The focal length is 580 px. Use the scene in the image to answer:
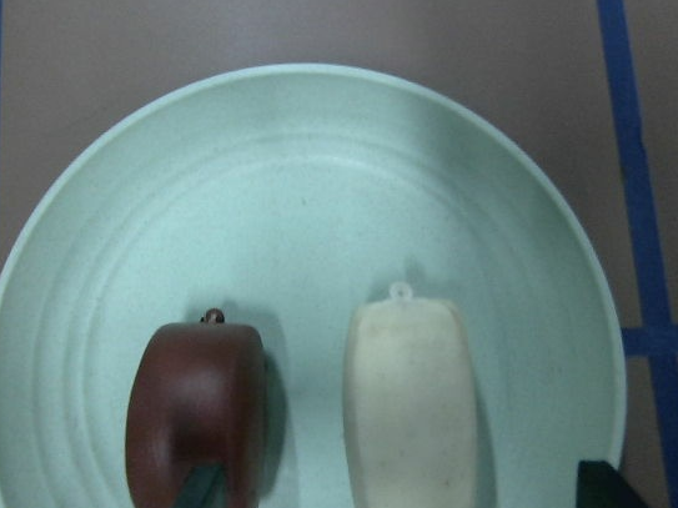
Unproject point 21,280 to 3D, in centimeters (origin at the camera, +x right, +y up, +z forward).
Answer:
(-10.3, -0.9, 19.1)

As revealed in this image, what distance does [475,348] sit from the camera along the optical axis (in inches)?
7.74

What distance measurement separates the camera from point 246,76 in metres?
0.19

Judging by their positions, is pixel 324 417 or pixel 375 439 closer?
pixel 375 439

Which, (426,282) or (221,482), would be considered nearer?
(221,482)

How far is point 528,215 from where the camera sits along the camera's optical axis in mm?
191

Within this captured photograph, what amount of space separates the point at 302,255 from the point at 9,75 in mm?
135

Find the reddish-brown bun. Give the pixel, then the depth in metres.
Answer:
(200, 418), 0.163 metres

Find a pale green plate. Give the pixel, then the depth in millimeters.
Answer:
(300, 180), 209 millimeters

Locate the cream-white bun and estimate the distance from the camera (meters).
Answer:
(411, 410), 0.155 meters

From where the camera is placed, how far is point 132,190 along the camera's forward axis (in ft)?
0.67

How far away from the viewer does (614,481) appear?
12.9 centimetres

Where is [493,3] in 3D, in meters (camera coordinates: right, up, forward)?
(0.058, 0.095, 0.219)

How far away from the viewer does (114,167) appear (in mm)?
198

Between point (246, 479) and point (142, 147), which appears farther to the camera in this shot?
point (142, 147)

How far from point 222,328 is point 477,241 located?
0.09 metres

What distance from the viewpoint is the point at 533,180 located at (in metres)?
0.18

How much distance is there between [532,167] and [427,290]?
5.4 cm

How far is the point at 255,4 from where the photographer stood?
0.23 metres

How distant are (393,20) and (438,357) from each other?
5.22 inches
